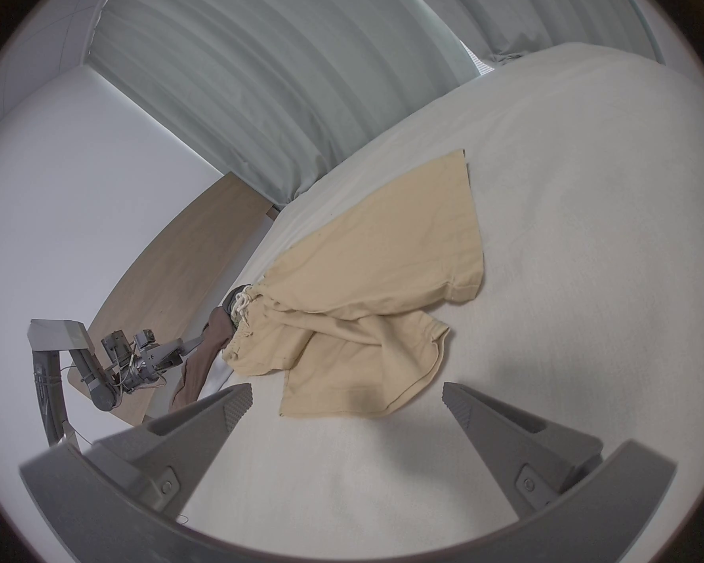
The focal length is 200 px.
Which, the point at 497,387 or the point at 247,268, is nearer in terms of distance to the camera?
the point at 497,387

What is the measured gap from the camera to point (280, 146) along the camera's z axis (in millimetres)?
1040

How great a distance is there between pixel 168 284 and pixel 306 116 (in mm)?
1108

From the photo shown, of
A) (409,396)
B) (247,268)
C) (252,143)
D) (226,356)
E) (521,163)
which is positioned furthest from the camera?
(252,143)

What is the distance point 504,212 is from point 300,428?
0.285 meters

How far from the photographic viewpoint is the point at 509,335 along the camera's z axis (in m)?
0.106

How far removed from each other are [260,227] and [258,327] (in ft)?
3.530

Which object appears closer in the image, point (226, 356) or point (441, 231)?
point (441, 231)

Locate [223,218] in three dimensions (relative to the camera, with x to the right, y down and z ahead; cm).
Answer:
(-76.3, -37.4, 106.5)

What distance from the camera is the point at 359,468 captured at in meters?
0.116

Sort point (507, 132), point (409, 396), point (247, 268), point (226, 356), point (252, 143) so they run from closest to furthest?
point (409, 396), point (507, 132), point (226, 356), point (247, 268), point (252, 143)

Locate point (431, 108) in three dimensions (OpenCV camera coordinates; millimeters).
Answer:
(303, -652, 607)

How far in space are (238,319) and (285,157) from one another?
3.465ft

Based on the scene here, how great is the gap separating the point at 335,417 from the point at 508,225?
223 millimetres

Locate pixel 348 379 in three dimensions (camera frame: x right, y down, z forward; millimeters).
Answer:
(-3, 88, 175)

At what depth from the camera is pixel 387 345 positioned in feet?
0.516

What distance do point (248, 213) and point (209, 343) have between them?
1.007 m

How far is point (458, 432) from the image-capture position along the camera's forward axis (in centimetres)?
9.4

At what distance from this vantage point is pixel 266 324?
0.368m

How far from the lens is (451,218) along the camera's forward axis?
195 millimetres

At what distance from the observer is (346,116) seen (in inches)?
34.60

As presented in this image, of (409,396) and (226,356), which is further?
(226,356)

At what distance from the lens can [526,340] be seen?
3.81 inches
